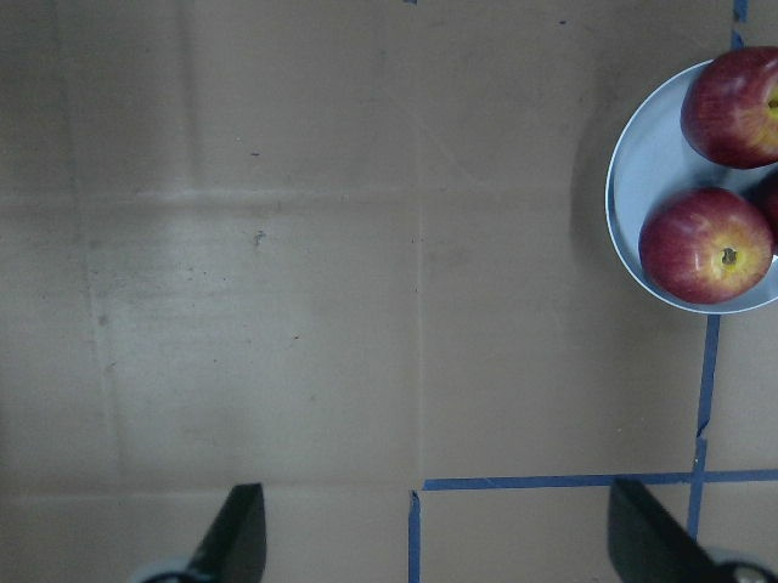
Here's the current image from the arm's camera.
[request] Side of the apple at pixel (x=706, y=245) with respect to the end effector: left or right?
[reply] right
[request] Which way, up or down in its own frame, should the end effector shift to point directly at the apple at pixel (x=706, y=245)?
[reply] up
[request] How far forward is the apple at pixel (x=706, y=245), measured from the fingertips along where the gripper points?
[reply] about 8.4 in
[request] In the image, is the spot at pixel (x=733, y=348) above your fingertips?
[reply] yes
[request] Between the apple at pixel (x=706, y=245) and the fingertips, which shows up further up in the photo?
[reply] the apple at pixel (x=706, y=245)
